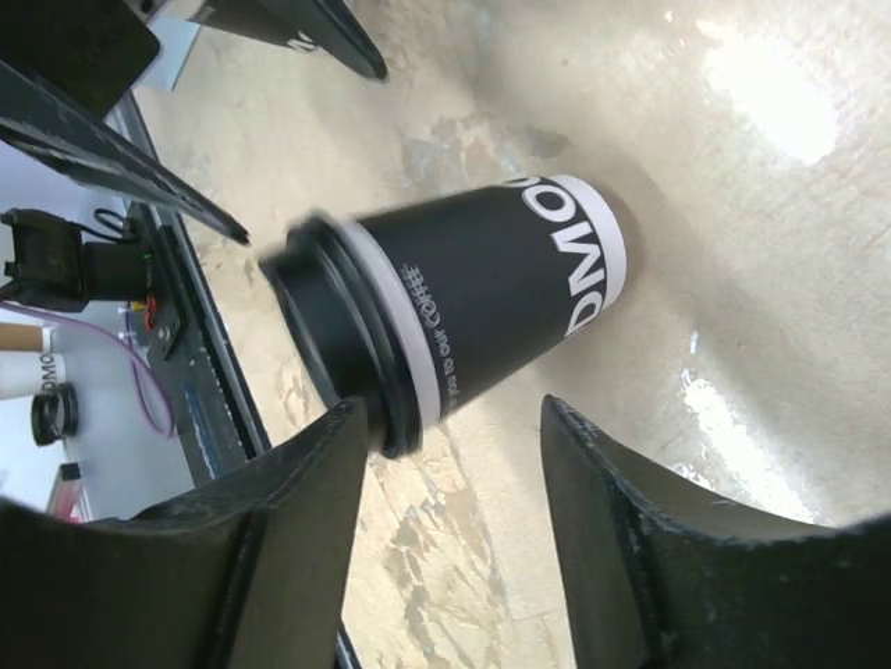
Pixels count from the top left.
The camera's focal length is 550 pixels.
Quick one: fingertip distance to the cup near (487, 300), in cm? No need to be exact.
4
